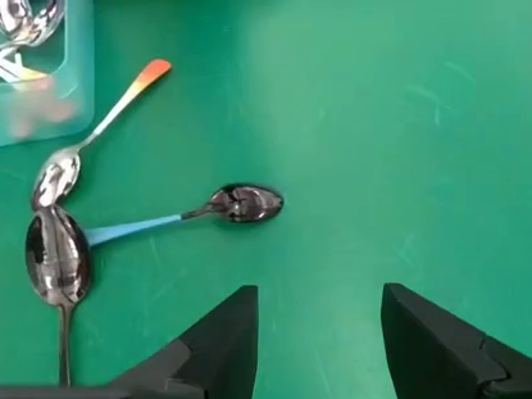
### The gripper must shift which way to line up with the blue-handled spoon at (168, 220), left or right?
left

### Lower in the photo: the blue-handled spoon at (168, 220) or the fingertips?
In the photo, the fingertips appear lower than the blue-handled spoon at (168, 220).

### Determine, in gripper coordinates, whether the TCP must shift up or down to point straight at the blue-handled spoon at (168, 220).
Go down.

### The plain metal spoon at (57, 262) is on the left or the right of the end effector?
Should be left.

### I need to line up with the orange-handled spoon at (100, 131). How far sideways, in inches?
Just about 6.0 inches left.

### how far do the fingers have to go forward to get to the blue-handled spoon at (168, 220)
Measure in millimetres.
194 millimetres forward.

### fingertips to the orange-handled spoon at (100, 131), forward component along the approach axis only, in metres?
0.251 metres from the fingertips.

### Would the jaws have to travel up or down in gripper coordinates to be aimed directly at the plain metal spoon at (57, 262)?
You'd move down.

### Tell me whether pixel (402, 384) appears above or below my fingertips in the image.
Pixel (402, 384) appears below the fingertips in the image.

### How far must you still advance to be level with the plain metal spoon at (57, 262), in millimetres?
Still 147 millimetres.

